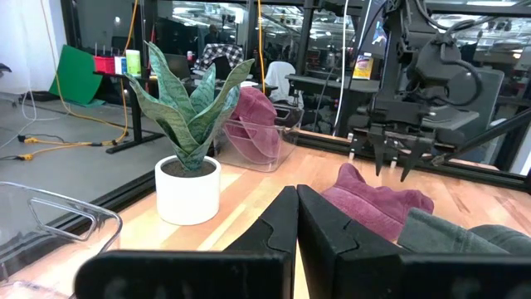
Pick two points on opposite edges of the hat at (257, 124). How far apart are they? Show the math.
Actual size ≈ 13.4 cm
Edges: (244, 155), (269, 101)
Size in pixels = √((269 - 244)² + (155 - 101)²) = 60 px
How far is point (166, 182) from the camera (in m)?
0.374
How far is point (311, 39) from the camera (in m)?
1.338
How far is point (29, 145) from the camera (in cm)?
260.8
